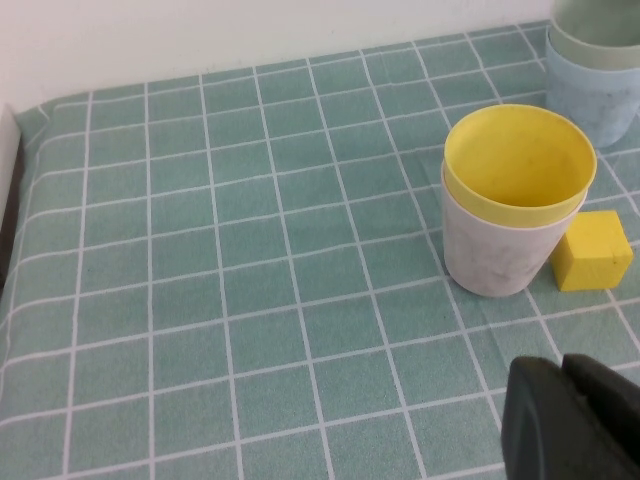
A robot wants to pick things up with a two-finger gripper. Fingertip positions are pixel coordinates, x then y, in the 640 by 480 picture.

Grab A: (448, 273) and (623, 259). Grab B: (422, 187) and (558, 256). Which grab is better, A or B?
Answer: B

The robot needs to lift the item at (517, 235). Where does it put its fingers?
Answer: [[431, 172], [595, 206]]

